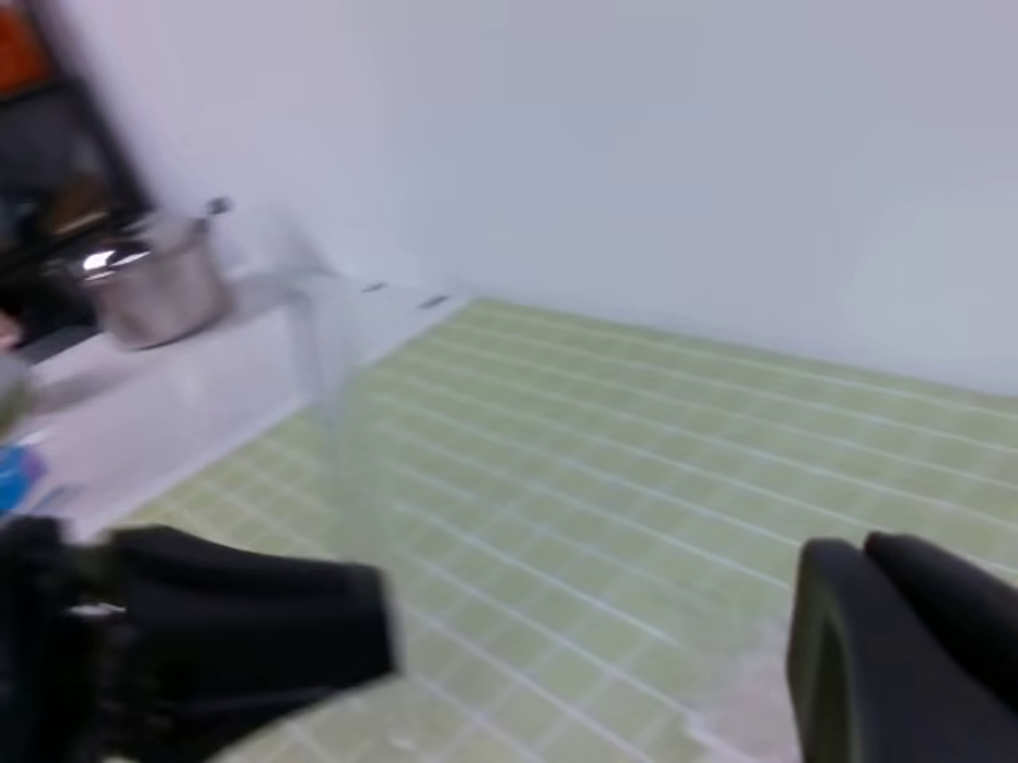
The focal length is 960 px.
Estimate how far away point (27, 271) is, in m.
1.673
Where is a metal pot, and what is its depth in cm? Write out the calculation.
Location: (153, 285)
Opposite edges: (146, 214), (176, 338)
Size in the image = √((176 − 146)² + (338 − 214)²) = 128 px
True size ≈ 19.8 cm
Distance = focal length × true size ÷ size in the image = 960 × 19.8 ÷ 128 = 148.5 cm
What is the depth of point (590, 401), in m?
0.902
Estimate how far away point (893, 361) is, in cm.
80.8
